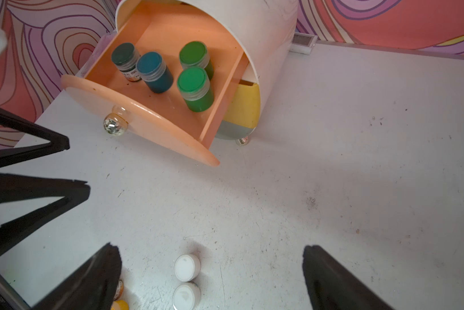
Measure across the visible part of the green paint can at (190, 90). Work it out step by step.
True span ≈ 3.3 cm
Opposite edges: (180, 94), (210, 84)
Span in the image = √((210 - 180)² + (94 - 84)²) = 32 px
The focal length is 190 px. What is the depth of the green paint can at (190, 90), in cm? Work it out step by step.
Distance = focal length × true span / span in the image = 190 × 3.3 / 32 = 19.6 cm
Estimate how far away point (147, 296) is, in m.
0.306
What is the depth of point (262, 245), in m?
0.307
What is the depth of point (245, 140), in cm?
38.5
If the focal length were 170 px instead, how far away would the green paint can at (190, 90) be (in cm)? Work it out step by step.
Distance = focal length × true span / span in the image = 170 × 3.3 / 32 = 17.5 cm
